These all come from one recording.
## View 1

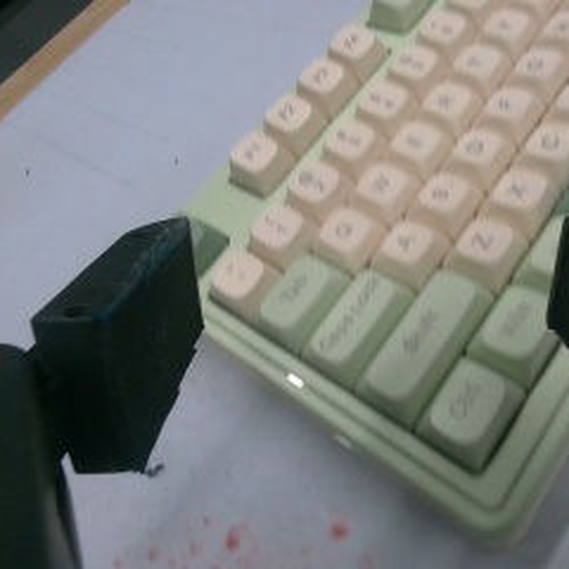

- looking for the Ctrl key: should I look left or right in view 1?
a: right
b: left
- a
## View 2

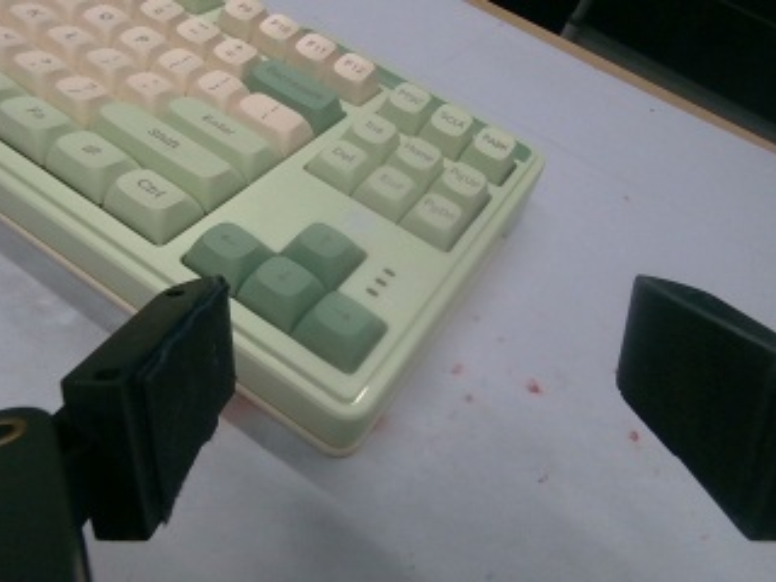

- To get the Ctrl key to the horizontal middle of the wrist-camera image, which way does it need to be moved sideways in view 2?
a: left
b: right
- b
